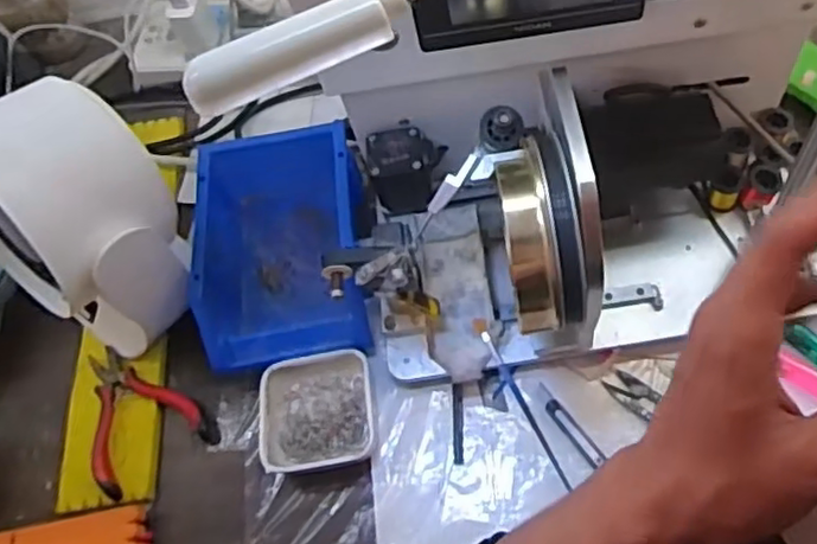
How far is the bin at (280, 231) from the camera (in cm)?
61.8
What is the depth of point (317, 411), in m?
0.55
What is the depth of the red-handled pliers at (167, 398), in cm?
58.6
